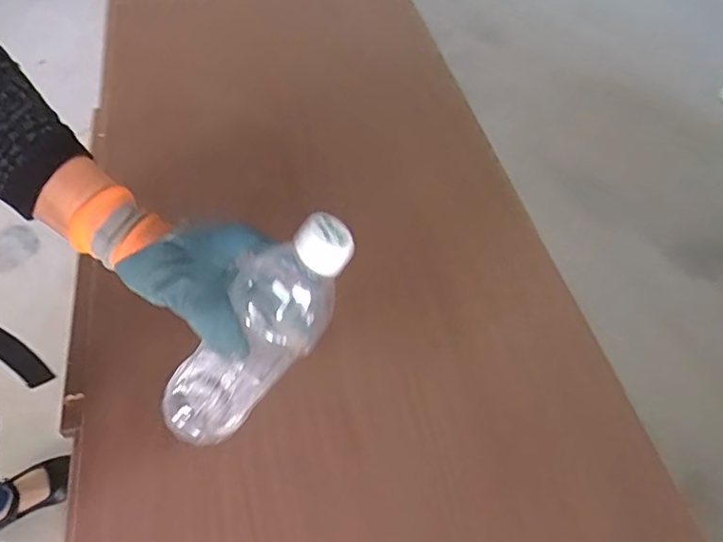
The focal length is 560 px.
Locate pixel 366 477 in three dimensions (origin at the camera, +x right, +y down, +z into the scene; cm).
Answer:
(0.5, 20.5, 56.0)

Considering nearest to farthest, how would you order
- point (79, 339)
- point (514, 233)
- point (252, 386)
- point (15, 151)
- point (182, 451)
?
point (15, 151) → point (252, 386) → point (182, 451) → point (79, 339) → point (514, 233)

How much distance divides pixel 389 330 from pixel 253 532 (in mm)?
256

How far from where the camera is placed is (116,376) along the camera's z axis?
0.60 metres

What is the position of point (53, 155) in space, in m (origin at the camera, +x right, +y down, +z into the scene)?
(-0.204, -0.076, 0.361)

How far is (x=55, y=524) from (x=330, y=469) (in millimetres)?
851

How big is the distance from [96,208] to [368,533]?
38.0cm

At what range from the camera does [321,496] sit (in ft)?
1.79

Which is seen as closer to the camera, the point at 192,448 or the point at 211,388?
the point at 211,388

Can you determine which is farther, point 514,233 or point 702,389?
point 702,389

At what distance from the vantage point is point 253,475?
0.55m

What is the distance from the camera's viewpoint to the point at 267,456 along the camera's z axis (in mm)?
558

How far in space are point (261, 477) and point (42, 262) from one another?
4.538 ft

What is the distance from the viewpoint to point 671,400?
1.86m

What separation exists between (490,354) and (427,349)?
6.9 centimetres

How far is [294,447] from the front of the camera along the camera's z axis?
568 mm

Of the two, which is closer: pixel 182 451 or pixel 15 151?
pixel 15 151

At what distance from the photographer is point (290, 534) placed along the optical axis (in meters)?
0.52

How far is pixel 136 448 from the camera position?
1.807 ft

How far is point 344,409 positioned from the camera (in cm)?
59.3

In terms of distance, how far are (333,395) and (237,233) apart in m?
0.28

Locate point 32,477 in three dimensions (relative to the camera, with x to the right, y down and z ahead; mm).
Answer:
(-667, 420, 1104)

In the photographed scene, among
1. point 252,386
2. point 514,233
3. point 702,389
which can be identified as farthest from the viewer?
point 702,389
